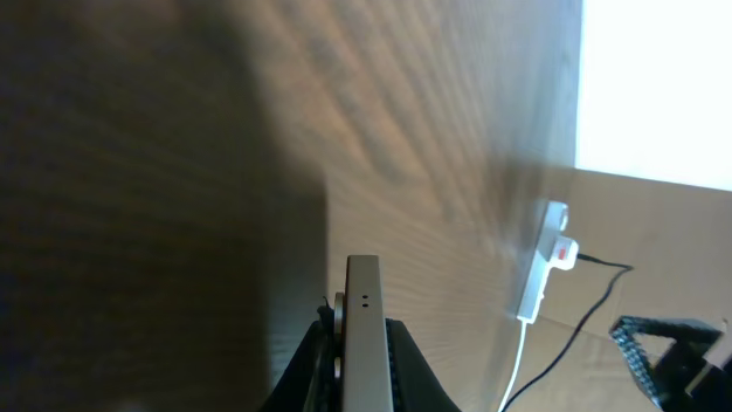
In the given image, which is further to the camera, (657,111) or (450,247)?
(657,111)

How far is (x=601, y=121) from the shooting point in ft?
2.515

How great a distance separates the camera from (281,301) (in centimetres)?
10.8

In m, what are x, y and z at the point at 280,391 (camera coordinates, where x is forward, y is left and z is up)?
(0.063, 0.014, -0.031)

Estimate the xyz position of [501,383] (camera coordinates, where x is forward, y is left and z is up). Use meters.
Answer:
(0.644, -0.231, -0.304)

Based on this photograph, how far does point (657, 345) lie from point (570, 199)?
0.857 metres

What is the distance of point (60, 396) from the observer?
0.064 meters

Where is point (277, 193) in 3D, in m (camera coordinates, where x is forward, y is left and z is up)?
(0.097, 0.023, 0.003)

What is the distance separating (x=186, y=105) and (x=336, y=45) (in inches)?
1.88

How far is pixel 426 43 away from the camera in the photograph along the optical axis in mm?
147

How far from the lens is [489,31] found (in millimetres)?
205

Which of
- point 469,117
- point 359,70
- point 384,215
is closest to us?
point 359,70

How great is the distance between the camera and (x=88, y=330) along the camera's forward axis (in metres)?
0.066

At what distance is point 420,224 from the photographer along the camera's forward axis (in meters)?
0.183

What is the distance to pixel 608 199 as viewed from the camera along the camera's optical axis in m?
0.989

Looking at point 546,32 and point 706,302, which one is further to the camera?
point 706,302

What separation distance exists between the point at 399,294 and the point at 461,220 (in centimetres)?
7.9

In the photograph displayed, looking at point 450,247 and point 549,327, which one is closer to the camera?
point 450,247

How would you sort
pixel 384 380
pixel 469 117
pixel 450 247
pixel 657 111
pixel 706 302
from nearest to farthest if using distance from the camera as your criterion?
pixel 384 380, pixel 469 117, pixel 450 247, pixel 657 111, pixel 706 302

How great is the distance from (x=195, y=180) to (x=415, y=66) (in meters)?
0.098

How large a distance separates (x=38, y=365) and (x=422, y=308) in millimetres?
179

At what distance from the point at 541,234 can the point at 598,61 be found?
29.1cm

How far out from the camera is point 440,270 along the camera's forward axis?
0.226 metres
